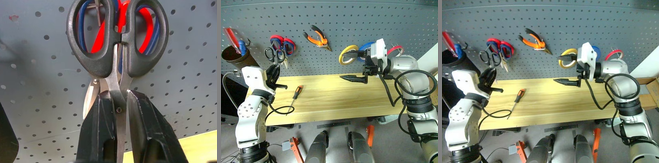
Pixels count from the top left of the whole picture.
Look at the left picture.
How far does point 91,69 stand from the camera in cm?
9.7

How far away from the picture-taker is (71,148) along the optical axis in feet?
0.967

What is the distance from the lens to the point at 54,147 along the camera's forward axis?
0.940ft

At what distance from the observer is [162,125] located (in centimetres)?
7.2

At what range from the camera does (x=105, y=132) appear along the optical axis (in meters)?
0.063

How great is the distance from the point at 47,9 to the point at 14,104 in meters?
0.138

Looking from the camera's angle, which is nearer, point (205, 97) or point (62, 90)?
point (62, 90)

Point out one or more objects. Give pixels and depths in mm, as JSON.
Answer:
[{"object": "small all-black-handled scissors", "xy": [116, 37], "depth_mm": 99}, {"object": "metal hook", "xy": [96, 1], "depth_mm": 111}]

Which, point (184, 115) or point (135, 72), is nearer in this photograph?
point (135, 72)

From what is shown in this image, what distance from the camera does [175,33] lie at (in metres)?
0.193

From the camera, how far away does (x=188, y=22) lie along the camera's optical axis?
0.620ft

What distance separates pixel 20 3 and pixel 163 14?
0.444 feet

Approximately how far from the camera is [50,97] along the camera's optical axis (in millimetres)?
221

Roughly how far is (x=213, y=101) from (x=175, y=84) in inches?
3.62

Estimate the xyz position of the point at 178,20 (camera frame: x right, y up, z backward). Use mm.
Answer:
(81, 71, -186)

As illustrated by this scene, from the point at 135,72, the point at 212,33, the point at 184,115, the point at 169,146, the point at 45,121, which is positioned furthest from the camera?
the point at 184,115

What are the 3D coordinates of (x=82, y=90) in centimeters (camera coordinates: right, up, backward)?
(-3.6, -1.3, -21.9)

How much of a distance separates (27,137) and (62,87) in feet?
0.401
